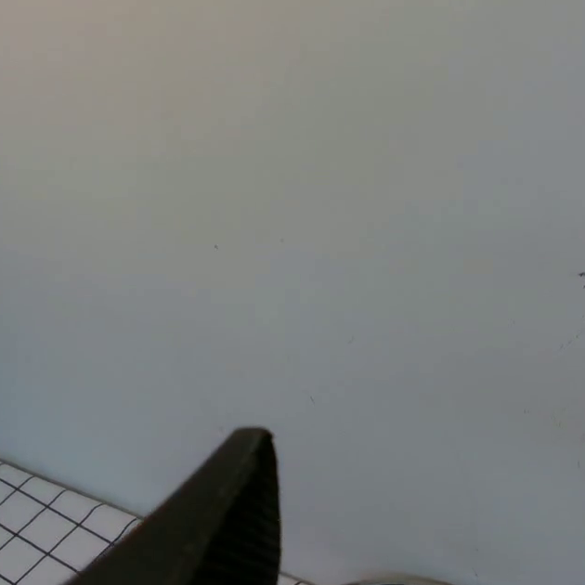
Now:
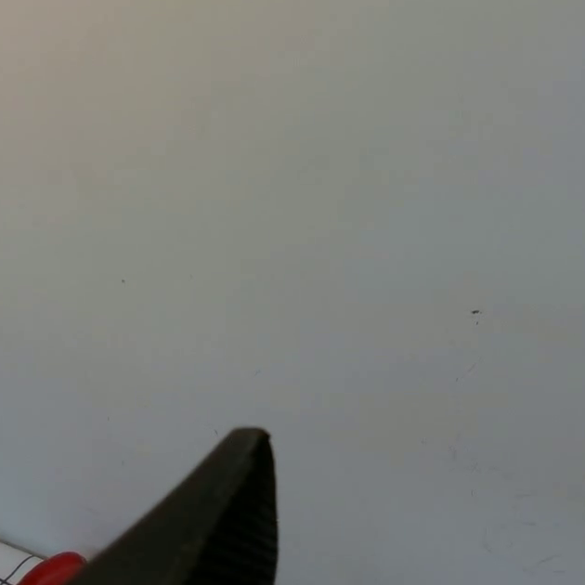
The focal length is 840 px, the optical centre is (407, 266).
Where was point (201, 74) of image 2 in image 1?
[286, 31]
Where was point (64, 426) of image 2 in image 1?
[162, 393]
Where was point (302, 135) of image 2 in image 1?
[392, 91]
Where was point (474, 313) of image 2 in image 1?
[581, 279]
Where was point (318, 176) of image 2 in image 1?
[410, 136]
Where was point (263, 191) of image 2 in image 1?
[352, 153]
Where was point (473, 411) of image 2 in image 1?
[579, 384]
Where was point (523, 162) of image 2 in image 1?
out of view
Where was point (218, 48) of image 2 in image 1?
[302, 2]
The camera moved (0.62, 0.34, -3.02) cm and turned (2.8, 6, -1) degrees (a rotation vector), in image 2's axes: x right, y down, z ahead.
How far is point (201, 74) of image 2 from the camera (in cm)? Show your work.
Match in image 1: (286, 31)
Lens distortion: small
Without the rotation = (286, 31) rotated by (-2.8, -6, 1) degrees = (200, 68)
Disparity in y = 68 - 74 = -6 px, too small to triangulate
Depth by eye ≈ 48.5 cm
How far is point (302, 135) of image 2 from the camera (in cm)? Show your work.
Match in image 1: (392, 91)
Lens distortion: small
Without the rotation = (392, 91) rotated by (-2.8, -6, 1) degrees = (307, 131)
Disparity in x = 307 - 302 = 5 px, too small to triangulate
Depth by eye ≈ 47.5 cm
